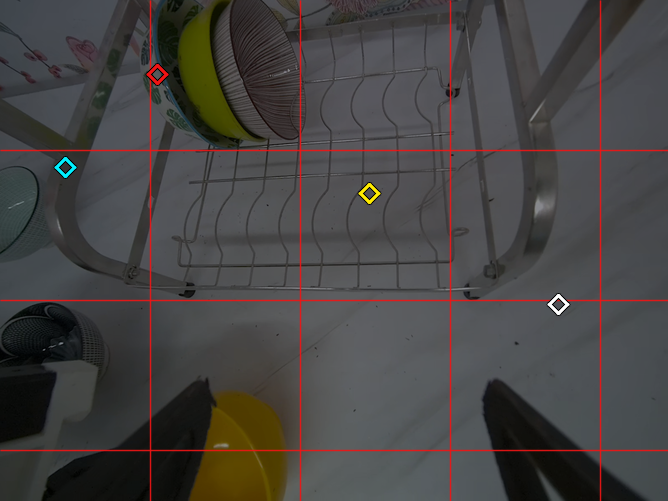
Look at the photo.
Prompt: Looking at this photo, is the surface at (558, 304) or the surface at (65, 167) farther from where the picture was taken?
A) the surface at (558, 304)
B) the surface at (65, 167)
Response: A

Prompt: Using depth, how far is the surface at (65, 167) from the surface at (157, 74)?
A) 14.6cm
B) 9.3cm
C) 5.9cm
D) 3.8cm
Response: B

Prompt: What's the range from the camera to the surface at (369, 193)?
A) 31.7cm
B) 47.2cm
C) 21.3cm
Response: A

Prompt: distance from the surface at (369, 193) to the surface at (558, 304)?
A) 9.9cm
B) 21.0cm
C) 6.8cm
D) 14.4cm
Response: B

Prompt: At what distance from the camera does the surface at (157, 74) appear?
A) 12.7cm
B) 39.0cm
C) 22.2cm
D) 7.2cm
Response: C

